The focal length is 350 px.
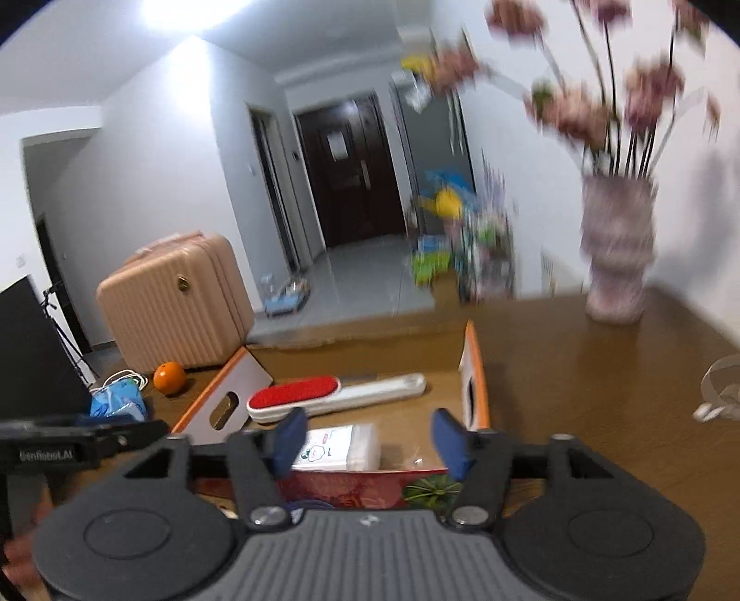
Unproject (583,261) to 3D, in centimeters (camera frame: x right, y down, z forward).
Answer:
(72.4, -23.7, 99.3)

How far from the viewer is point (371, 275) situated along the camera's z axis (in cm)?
351.4

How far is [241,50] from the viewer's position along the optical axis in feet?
8.12

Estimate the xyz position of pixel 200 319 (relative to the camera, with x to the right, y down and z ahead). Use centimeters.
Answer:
(-30.2, -2.1, 56.0)

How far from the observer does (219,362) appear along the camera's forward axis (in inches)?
23.65

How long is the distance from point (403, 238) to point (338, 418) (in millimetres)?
4429

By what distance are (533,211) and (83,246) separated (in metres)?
4.18

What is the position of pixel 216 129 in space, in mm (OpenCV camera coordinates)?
(-1296, -1693, 2307)

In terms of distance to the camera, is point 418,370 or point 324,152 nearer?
point 418,370

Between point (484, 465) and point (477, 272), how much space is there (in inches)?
83.21

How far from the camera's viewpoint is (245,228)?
2.80m

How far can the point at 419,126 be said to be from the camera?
2559 mm

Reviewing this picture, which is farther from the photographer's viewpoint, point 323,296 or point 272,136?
point 272,136

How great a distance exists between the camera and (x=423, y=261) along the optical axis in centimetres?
280.6

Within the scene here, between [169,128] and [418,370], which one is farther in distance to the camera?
[169,128]

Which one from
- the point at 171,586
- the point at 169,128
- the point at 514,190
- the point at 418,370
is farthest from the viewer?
the point at 169,128

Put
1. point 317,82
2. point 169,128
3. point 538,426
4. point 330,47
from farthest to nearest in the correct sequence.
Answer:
point 317,82 > point 330,47 > point 169,128 > point 538,426

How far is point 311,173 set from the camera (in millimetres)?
4458

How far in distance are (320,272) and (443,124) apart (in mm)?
2210

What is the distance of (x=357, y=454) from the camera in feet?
0.98

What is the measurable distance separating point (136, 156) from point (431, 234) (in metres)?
2.93

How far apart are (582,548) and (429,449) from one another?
31.0cm

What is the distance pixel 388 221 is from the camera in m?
4.67
